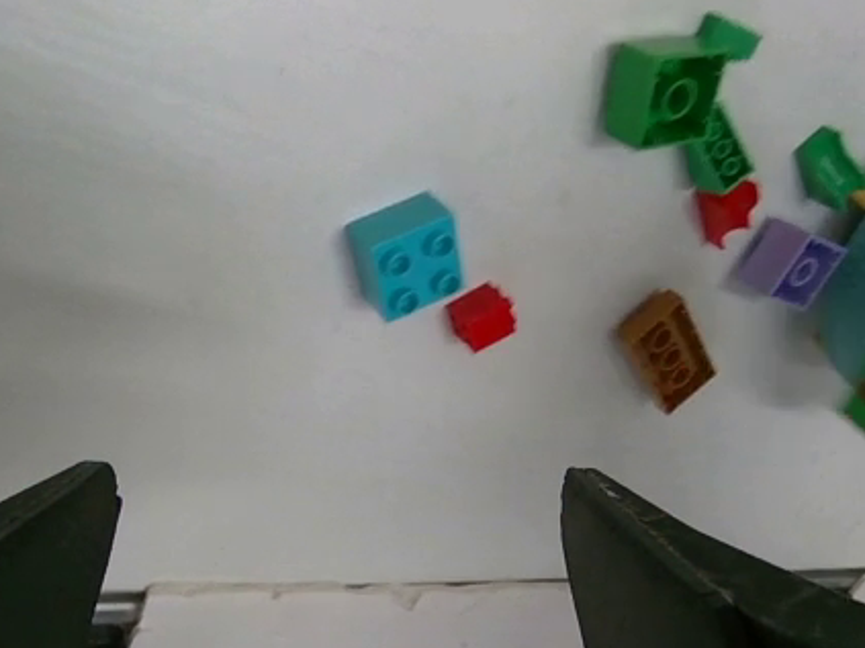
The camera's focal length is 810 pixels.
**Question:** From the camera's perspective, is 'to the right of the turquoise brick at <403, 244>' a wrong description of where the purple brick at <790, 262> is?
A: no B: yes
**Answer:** A

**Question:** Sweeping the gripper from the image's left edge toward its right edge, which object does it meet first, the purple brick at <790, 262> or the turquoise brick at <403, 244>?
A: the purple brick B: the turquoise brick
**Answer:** B

